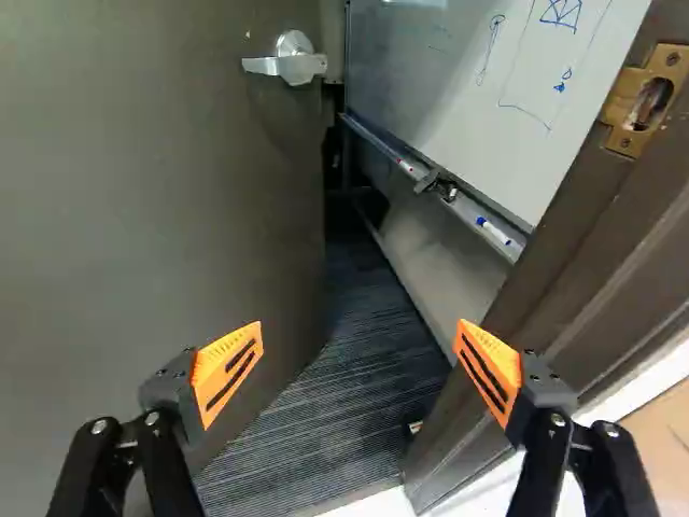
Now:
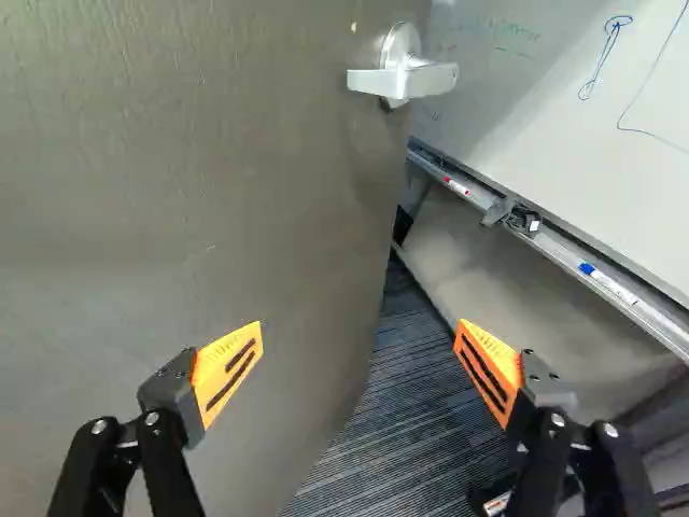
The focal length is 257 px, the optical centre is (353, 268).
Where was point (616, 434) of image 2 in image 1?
on the gripper
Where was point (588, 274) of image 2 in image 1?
[481, 225]
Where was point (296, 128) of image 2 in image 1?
[209, 94]
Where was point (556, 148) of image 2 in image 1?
[466, 126]
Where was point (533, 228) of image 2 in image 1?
[452, 194]
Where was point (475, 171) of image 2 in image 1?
[416, 151]
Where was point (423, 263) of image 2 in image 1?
[396, 243]
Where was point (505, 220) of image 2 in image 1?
[432, 188]
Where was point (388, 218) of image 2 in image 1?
[311, 173]
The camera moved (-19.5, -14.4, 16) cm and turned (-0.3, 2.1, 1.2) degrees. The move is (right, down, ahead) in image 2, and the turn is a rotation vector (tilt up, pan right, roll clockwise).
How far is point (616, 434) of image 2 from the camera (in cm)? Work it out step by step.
Match in image 1: it moves with the camera, so can't triangulate
Estimated depth ≈ 9.6 cm
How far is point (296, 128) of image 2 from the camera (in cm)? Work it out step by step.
Match in image 1: (209, 94)
Lens distortion: small
With the camera's turn undone = (209, 94) rotated by (0.3, -2.1, -1.2) degrees = (192, 91)
Disparity in x = 192 − 296 = -104 px
Pixels from centre = 192 − 353 = -161 px
Depth = (focal length × move right − pixels from centre × move ahead) / disparity = (257 × (-19.5) − (-161) × 16) / (-104) = (-5011.5 − (-2576)) / (-104) = -2435.5 / (-104) = 23.4 cm
